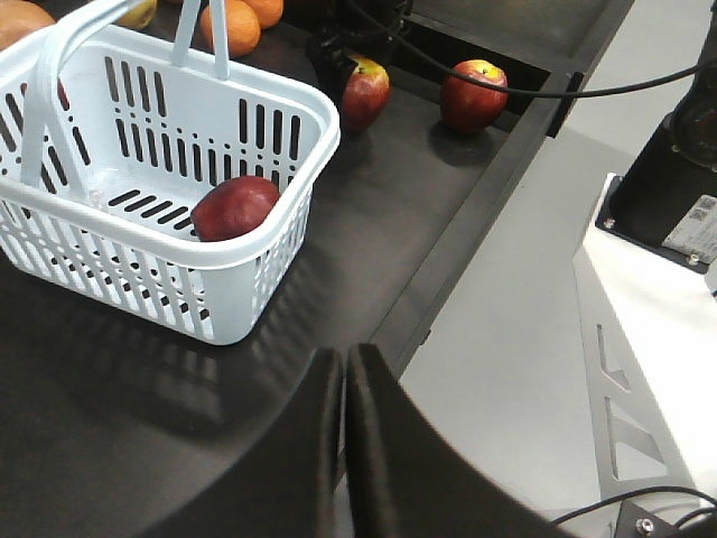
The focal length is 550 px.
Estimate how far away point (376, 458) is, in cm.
7.6
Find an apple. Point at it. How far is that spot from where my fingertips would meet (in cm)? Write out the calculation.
Where the fingertips would meet: at (349, 387), depth ≈ 12.0 cm
Apple: at (240, 202), depth ≈ 46.7 cm
Ahead = object depth − fingertip depth = 46.7 − 12.0 = 34.7 cm
Right of the fingertips ≈ -9.1 cm
Down from the fingertips ≈ -7.0 cm
Total distance = √(ahead² + right² + down²) = √(34.7² + (-9.1)² + (-7.0)²) = 36.5 cm
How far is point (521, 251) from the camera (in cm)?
159.2
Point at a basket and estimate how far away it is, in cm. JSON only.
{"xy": [126, 123], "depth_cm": 52.3}
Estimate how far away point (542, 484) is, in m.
1.12
